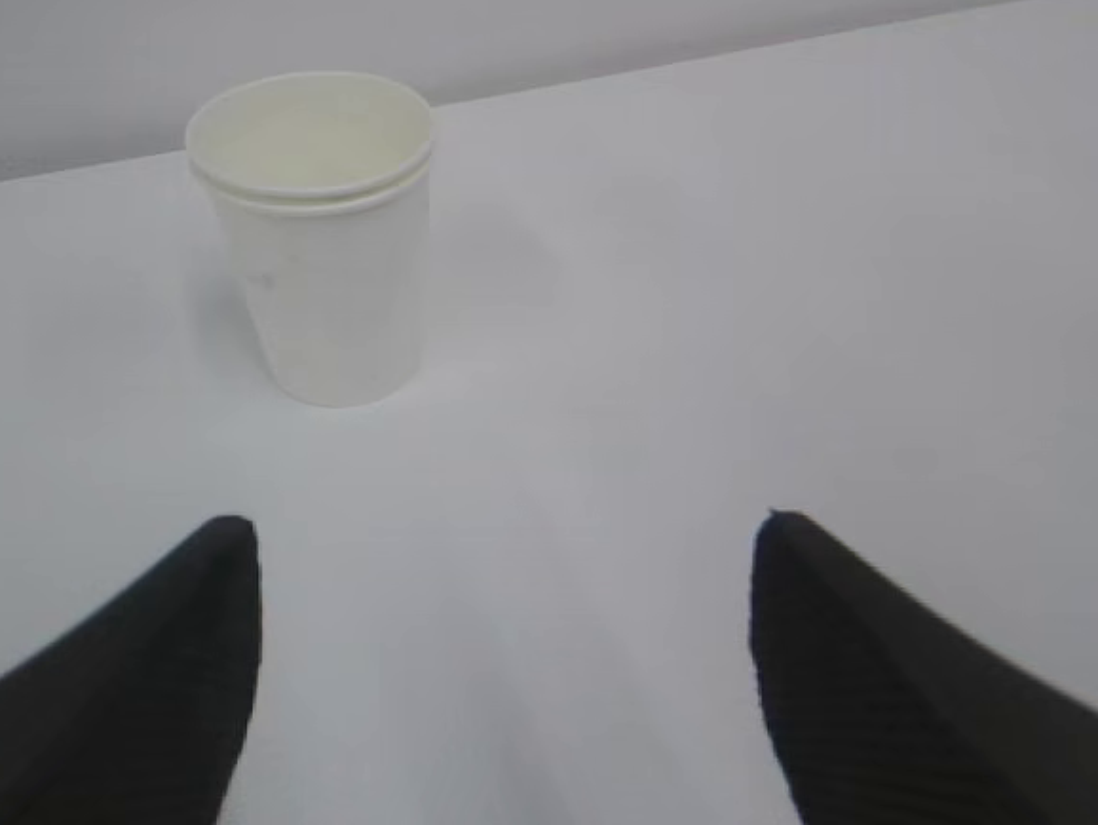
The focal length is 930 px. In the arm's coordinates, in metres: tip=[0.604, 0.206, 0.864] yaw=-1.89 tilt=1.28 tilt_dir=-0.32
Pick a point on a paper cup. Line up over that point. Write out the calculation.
Paper cup: pixel (310, 164)
Going straight down, the gripper lands: below the picture
Gap right in the picture ~ -0.060 m
Gap up in the picture ~ 0.195 m
Picture right, in the arm's axes = (cos(yaw), sin(yaw)) = (cos(-1.89), sin(-1.89)) = (-0.314, -0.949)
Picture up, in the arm's axes = (-sin(yaw), cos(yaw)) = (0.949, -0.314)
Move = gap right * picture right + gap up * picture up = -0.060 * (-0.314, -0.949) + 0.195 * (0.949, -0.314) = (0.204, -0.004) m
New position = tip + move = (0.604, 0.206) + (0.204, -0.004) = (0.808, 0.202) m
Distance to move = sqrt(0.204**2 + (-0.004)**2) = 0.204 m
Lined up before moving (within 0.02 m)? 0.204 >= 0.02, so no
